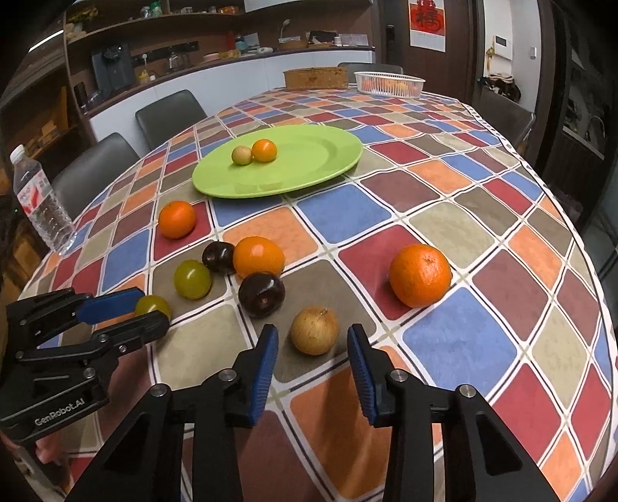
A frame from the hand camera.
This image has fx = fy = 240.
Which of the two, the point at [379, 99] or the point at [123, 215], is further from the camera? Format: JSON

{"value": "point at [379, 99]"}

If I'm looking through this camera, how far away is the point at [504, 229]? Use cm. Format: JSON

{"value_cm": 18.6}

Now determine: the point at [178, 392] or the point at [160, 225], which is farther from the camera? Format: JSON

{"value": "point at [160, 225]"}

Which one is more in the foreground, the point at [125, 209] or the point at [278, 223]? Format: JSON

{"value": "point at [278, 223]"}

